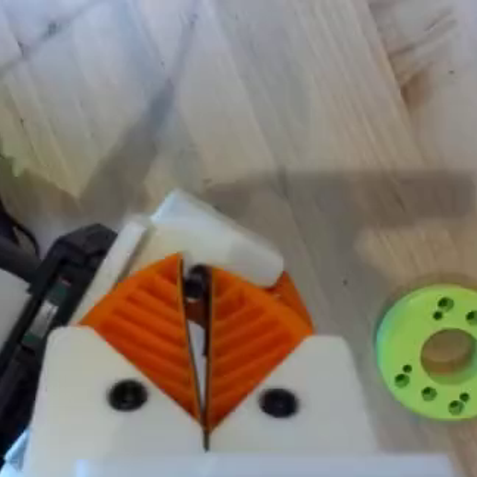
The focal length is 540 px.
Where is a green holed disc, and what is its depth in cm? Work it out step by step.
Position in the image: (451, 389)
Opposite edges: (430, 417), (466, 288)
Size in pixels = √((466 − 430)² + (417 − 288)²) = 134 px
Physical size ≈ 8.8 cm
Distance from the camera = focal length × physical size / size in pixels = 540 × 8.8 / 134 = 35.5 cm
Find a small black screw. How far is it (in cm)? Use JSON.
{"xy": [127, 395], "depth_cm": 13.9}
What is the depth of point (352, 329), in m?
0.374
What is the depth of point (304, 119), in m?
0.360
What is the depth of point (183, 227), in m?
0.200
